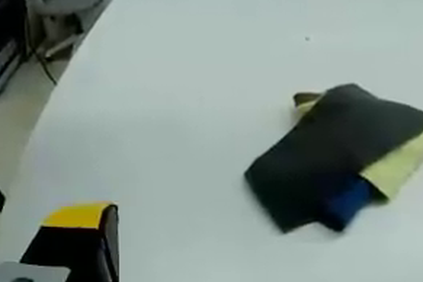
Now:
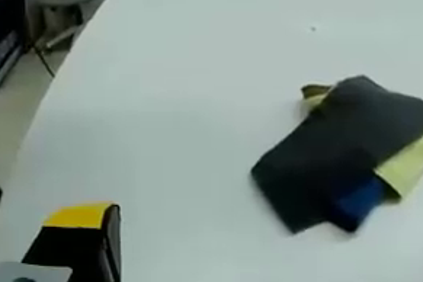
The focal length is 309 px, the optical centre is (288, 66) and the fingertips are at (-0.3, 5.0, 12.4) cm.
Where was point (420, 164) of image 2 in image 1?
[408, 168]
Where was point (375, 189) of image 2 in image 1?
[362, 191]
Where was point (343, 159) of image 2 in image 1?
[333, 162]
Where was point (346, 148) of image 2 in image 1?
[335, 153]
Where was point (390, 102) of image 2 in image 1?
[378, 109]
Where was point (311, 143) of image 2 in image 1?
[302, 147]
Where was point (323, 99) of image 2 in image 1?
[313, 106]
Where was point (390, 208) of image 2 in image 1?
[377, 209]
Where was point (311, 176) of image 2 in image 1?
[302, 179]
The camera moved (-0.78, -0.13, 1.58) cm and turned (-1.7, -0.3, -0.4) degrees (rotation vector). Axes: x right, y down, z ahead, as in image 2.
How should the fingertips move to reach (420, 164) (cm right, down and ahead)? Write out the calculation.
In image 1: (408, 168)
Lens distortion: too large to triangulate
Depth ≈ 31.7 cm
Right of the camera ≈ 15.1 cm
Down from the camera ≈ 11.3 cm
From the fingertips = (right, down, depth) - fingertips = (15.1, 11.3, 31.7) - (-0.3, 5.0, 12.4) = (15.4, 6.3, 19.3) cm
Between the fingers? no
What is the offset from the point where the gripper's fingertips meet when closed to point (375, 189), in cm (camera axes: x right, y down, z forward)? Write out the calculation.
In image 1: (362, 191)
Lens distortion: too large to triangulate
Depth ≈ 27.4 cm
Right of the camera ≈ 8.4 cm
Down from the camera ≈ 11.9 cm
From the fingertips = (right, down, depth) - fingertips = (8.4, 11.9, 27.4) - (-0.3, 5.0, 12.4) = (8.7, 6.9, 15.0) cm
Between the fingers? no
